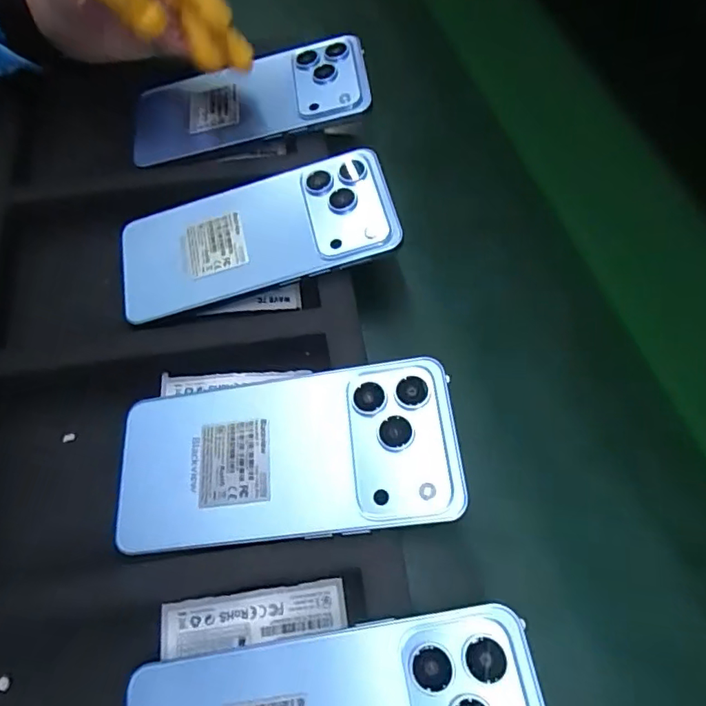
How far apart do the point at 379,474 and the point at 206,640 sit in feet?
0.35

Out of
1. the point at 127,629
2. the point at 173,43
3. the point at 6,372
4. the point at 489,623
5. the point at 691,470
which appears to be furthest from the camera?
the point at 173,43

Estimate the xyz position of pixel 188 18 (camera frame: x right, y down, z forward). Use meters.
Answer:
(-0.095, -0.192, 0.296)

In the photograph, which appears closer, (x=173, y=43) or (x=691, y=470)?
(x=691, y=470)

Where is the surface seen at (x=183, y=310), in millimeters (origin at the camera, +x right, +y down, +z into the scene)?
(-96, -24, 297)

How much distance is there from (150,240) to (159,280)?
0.101 ft

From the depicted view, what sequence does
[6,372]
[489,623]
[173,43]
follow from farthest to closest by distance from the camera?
[173,43]
[6,372]
[489,623]

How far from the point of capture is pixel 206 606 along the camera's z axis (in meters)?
0.24

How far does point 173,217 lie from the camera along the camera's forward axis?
31.9 centimetres

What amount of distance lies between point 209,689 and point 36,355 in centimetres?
18.5

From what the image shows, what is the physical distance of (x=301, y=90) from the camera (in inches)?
13.57

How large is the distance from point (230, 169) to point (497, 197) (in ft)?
0.59

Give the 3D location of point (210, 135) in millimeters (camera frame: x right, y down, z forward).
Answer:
(-95, -144, 344)

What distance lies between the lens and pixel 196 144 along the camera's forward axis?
13.53 inches

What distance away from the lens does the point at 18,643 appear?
23.6cm

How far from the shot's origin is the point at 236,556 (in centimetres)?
24.1

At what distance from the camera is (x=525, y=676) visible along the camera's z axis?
8.01 inches

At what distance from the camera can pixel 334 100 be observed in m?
0.33

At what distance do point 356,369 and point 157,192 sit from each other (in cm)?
18.1

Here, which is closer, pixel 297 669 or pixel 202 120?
pixel 297 669

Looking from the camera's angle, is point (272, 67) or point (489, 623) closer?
point (489, 623)

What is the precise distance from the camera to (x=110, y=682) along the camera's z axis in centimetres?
23.7

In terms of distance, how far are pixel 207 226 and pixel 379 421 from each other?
159 millimetres
